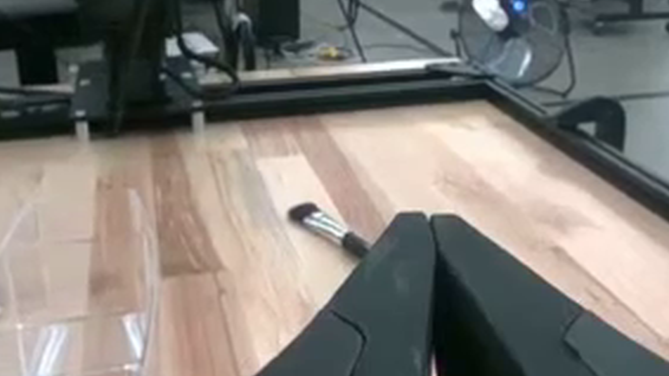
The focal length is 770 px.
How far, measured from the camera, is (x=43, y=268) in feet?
1.609

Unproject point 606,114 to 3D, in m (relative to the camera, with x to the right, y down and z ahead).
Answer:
(0.247, -0.067, 0.687)

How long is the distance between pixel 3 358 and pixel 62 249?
115 millimetres

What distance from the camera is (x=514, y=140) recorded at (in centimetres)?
69.4

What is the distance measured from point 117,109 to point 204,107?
3.12 inches

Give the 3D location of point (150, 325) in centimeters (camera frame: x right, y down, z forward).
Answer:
(-10.0, 7.4, 43.2)

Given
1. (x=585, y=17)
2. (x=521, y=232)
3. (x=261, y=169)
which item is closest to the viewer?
(x=521, y=232)

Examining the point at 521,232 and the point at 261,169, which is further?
the point at 261,169

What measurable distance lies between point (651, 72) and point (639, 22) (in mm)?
1067

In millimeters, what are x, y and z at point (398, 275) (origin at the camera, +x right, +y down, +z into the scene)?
(7, 9, 85)

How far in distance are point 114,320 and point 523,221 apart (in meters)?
0.281

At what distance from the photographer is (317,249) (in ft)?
1.671

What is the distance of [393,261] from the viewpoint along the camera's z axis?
0.090m

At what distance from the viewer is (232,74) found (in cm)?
80.6

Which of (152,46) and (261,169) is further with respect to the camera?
(152,46)

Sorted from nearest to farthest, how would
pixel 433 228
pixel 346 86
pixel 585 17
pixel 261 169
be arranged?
pixel 433 228 → pixel 261 169 → pixel 346 86 → pixel 585 17

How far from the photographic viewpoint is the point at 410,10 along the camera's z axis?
13.141ft

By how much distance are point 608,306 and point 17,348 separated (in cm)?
32.5

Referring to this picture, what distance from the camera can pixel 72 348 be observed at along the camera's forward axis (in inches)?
16.29

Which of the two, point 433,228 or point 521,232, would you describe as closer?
point 433,228

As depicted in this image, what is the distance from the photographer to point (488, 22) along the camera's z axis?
3422mm

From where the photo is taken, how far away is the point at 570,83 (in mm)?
3622
